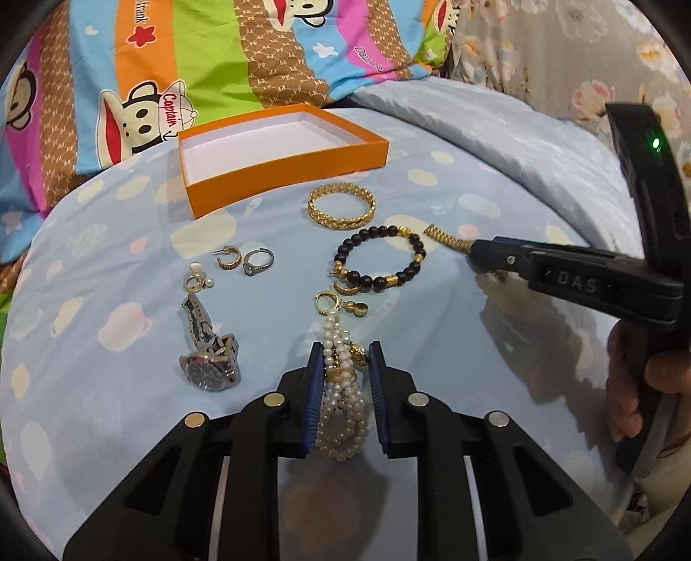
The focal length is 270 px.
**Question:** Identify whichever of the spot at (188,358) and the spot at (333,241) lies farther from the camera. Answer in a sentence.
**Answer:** Between the spot at (188,358) and the spot at (333,241), the object deeper in the scene is the spot at (333,241).

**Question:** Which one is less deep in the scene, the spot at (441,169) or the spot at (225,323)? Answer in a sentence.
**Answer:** Weighing the spot at (441,169) against the spot at (225,323) for camera distance, the nearer is the spot at (225,323).

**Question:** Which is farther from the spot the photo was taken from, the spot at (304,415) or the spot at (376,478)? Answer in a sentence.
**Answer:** Checking the spot at (304,415) against the spot at (376,478), the farther from the camera turns out to be the spot at (376,478).

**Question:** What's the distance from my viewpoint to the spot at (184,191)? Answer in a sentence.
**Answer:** The z-distance from the camera to the spot at (184,191) is 8.9 in.

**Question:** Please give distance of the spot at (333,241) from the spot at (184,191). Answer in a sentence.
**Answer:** A string stretched from the spot at (333,241) to the spot at (184,191) would measure 6.8 in.

